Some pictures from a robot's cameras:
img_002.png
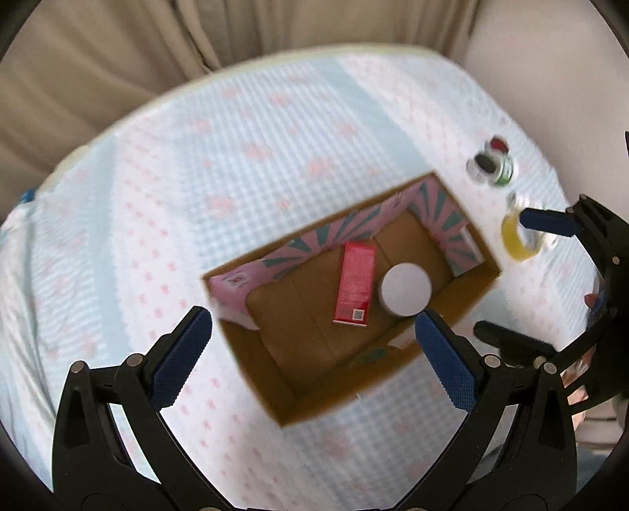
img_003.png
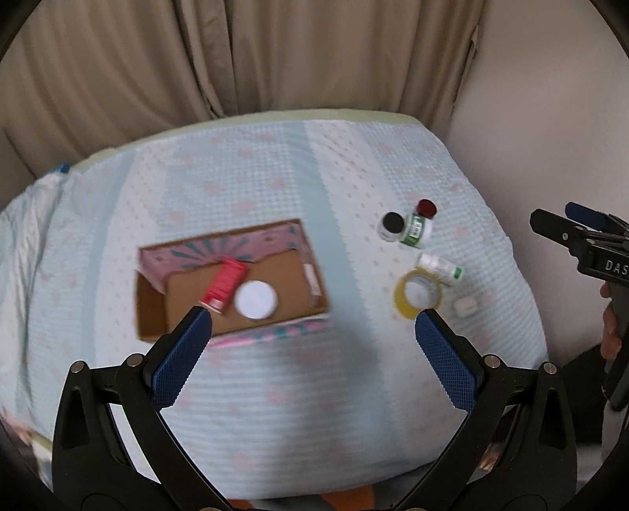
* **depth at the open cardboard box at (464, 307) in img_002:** 23cm
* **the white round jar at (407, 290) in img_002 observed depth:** 28cm
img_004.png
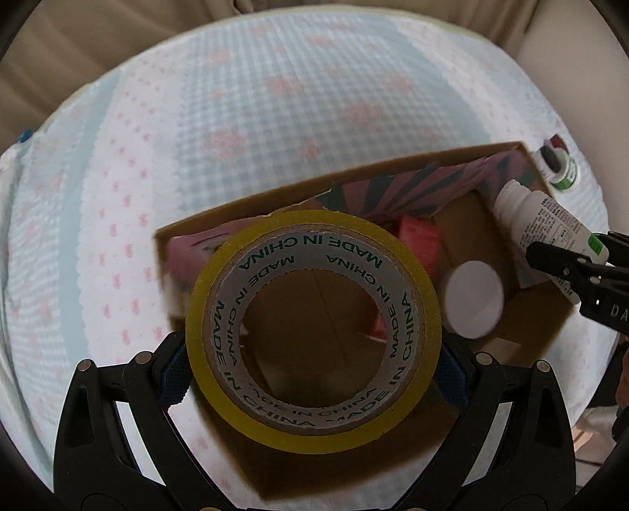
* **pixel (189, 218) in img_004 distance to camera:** 11cm
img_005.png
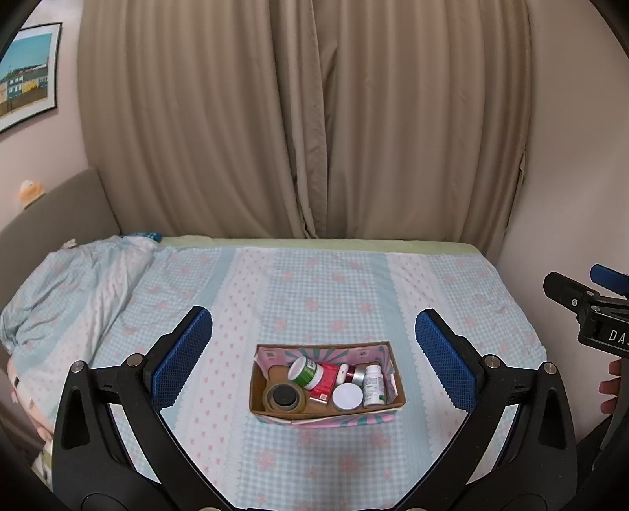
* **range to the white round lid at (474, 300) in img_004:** 16cm
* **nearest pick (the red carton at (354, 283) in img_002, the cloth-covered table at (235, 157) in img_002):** the red carton
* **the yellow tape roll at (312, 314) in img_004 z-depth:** 19cm
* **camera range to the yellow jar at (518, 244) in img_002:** 32cm
